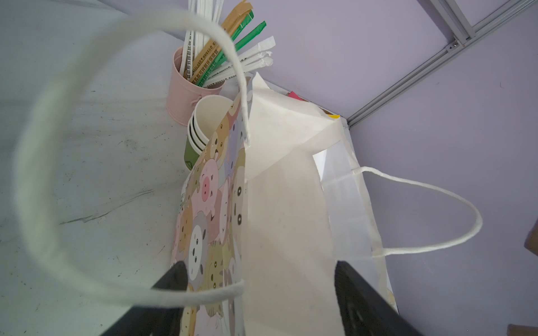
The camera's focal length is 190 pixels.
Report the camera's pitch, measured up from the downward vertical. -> 40°.
